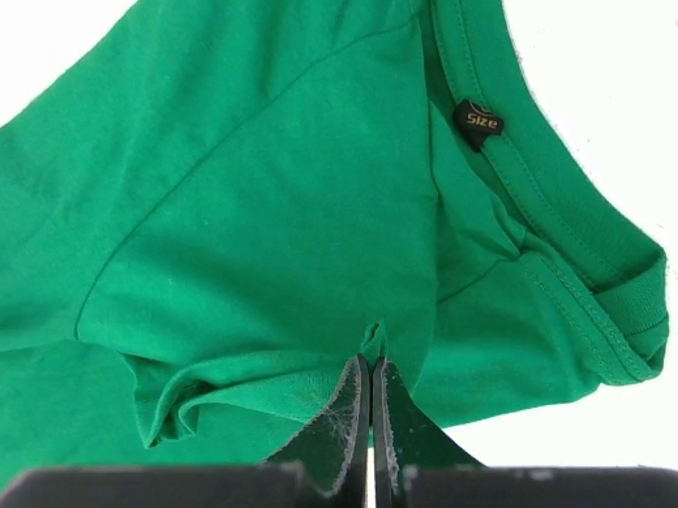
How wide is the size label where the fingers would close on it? ~1.6 cm.
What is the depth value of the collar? ~18.2 cm.
